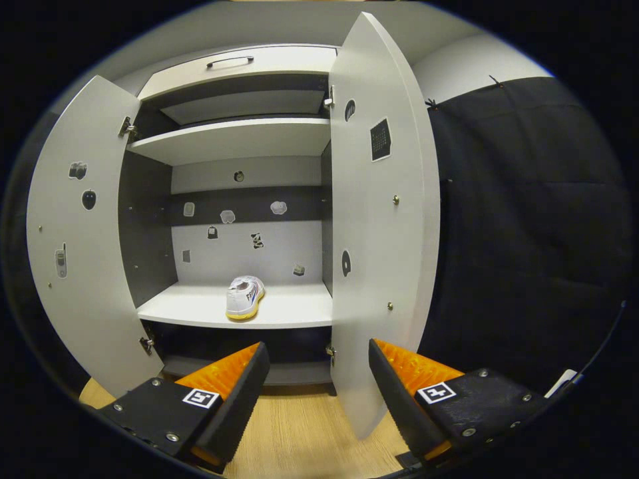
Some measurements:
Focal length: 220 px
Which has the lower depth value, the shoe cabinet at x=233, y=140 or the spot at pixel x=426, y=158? spot at pixel x=426, y=158
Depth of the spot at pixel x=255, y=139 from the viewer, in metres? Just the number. 0.453
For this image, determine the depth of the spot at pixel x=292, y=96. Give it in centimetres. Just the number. 47.4
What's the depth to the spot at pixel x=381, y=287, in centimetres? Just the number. 19.1
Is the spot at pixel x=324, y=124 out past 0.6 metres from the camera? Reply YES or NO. NO.
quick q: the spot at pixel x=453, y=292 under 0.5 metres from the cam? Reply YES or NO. NO.
